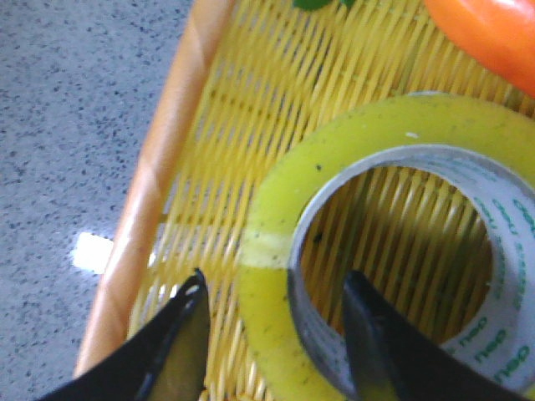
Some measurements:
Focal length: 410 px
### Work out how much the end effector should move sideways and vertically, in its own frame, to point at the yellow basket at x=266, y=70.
left by 0.2 centimeters; up by 5.9 centimeters

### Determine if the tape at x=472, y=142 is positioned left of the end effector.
no

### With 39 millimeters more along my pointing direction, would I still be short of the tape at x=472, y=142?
no

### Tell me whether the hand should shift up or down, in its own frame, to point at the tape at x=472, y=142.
up

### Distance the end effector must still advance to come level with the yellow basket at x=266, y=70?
6.9 centimeters

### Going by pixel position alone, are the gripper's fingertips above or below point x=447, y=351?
above

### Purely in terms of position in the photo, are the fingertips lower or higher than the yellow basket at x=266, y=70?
lower

